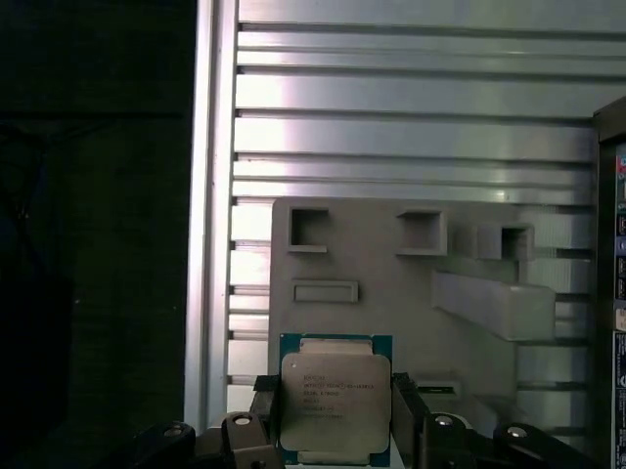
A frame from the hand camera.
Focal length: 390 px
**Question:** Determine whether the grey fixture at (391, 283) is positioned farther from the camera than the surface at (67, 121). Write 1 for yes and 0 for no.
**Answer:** 0

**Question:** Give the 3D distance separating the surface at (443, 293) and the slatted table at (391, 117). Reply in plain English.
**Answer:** Between the surface at (443, 293) and the slatted table at (391, 117), the distance is 16.2cm.

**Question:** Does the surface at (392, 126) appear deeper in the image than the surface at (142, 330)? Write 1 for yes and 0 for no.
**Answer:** 0

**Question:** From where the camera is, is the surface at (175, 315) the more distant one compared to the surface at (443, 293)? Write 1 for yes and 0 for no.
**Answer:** 1

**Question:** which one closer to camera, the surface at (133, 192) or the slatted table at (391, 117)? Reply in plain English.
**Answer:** When the surface at (133, 192) and the slatted table at (391, 117) are compared by distance to the camera, the closer is the slatted table at (391, 117).

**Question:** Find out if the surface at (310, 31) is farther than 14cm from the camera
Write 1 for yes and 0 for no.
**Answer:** 1

